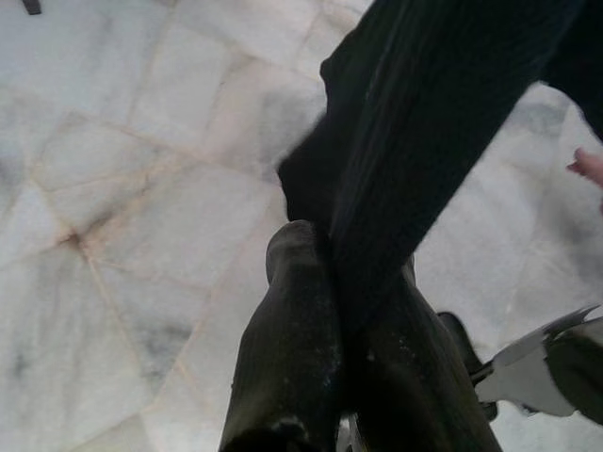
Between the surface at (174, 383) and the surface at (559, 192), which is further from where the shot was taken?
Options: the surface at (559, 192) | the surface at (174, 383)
the surface at (559, 192)

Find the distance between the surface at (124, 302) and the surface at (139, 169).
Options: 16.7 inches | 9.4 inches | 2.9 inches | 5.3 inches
9.4 inches

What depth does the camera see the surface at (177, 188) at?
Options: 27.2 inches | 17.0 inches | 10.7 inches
27.2 inches

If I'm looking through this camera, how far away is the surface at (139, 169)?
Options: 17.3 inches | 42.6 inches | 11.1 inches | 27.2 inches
27.2 inches

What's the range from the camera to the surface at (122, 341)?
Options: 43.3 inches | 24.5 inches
24.5 inches

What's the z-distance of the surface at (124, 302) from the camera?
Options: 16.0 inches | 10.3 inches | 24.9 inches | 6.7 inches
24.9 inches

